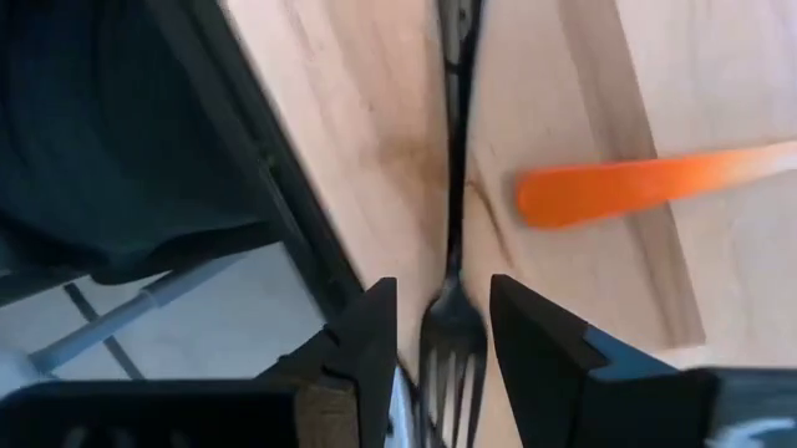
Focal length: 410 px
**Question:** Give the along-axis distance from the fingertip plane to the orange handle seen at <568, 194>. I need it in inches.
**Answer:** approximately 0.4 inches

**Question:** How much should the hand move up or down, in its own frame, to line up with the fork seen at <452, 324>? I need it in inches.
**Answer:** down by 0.9 inches

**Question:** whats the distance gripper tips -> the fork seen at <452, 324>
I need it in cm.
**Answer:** approximately 3.2 centimeters

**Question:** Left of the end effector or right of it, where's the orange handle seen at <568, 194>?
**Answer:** right

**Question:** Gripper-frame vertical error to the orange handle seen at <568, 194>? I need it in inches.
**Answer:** up by 1.0 inches

